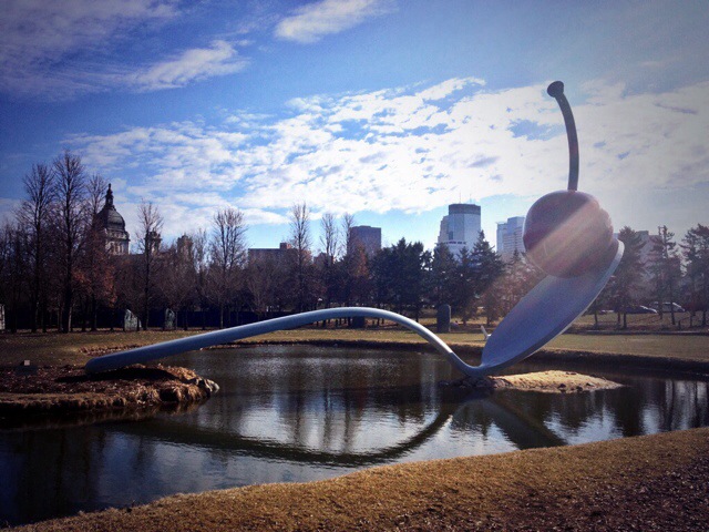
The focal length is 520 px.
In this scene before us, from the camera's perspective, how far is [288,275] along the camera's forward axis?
162 ft

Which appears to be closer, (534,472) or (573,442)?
(534,472)

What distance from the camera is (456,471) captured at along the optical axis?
22.0 ft

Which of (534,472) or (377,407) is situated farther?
(377,407)

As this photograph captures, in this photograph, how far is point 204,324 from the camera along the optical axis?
1745 inches

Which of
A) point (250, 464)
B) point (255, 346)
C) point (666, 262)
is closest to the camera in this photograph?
point (250, 464)

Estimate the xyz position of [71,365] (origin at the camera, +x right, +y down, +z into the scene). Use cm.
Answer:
(-921, 323, 1703)

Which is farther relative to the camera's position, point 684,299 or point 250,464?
point 684,299

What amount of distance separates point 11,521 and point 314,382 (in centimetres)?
1052

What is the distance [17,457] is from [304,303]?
124 feet

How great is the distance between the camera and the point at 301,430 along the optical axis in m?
10.4

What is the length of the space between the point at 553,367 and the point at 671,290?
27589 mm

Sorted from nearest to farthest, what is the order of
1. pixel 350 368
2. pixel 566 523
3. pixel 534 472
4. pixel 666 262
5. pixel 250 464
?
pixel 566 523, pixel 534 472, pixel 250 464, pixel 350 368, pixel 666 262

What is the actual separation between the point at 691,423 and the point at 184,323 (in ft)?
135

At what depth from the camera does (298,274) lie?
4581cm

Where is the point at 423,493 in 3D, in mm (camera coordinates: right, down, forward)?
(775, 2549, 5859)

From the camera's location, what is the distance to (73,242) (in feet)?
104

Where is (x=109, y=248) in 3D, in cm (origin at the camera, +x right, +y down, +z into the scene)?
(-1654, -116, 3528)

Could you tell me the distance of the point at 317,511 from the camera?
539 centimetres

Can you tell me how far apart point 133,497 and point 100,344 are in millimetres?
19540

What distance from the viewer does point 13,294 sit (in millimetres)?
35375

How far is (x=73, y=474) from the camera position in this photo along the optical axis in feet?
25.2

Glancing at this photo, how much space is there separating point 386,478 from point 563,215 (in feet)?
28.5
